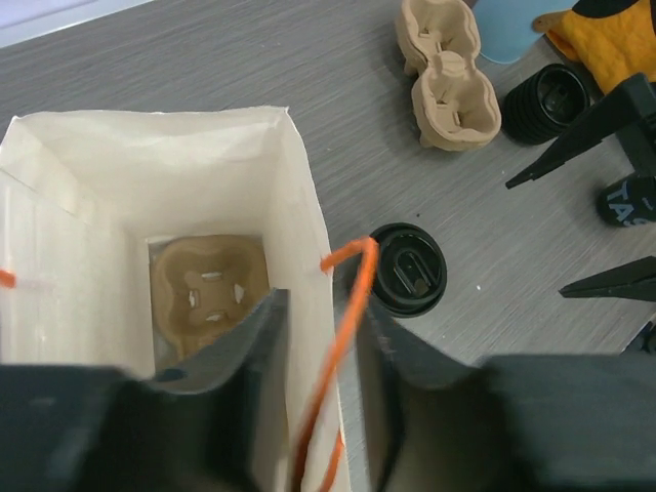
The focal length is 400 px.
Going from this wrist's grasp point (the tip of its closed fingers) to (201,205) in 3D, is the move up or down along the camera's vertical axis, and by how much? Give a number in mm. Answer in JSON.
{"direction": "up", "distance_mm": 49}

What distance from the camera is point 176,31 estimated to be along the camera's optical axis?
1.581 ft

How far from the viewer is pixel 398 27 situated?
1.681ft

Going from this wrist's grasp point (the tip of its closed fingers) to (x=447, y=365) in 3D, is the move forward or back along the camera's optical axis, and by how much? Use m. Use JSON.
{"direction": "back", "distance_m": 0.071}

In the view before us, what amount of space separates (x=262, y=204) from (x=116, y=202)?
98 millimetres

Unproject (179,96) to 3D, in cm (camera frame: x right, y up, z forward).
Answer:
(-17.3, 17.5, 46.3)

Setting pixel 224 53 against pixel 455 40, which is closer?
pixel 224 53

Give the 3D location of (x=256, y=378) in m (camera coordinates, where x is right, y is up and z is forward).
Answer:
(-0.013, -0.024, 0.074)

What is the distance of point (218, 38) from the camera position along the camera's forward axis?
0.495 metres

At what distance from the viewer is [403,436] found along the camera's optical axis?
2.21 inches

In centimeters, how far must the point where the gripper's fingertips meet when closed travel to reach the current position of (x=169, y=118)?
11.2

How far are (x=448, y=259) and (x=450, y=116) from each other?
0.191 metres

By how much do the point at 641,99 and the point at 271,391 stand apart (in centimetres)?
22.6

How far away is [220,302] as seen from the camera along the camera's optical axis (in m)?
0.414

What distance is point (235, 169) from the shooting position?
0.232 meters

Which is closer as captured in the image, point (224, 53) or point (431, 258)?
point (431, 258)

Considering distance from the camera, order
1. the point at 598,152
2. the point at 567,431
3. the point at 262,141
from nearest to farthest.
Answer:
the point at 567,431 → the point at 262,141 → the point at 598,152

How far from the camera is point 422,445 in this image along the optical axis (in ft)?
0.181

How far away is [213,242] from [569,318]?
1.521 feet

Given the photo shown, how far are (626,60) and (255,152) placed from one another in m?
0.635

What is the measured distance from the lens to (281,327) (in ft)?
0.362

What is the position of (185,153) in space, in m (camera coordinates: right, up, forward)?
(-0.076, 0.050, 0.210)

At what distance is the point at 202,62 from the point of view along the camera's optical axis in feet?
1.577

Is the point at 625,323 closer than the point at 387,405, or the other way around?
the point at 387,405

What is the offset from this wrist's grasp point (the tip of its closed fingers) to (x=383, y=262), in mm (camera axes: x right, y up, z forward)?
(52, 5, 212)

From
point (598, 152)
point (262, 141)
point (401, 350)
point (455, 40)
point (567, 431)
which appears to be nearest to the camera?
point (567, 431)
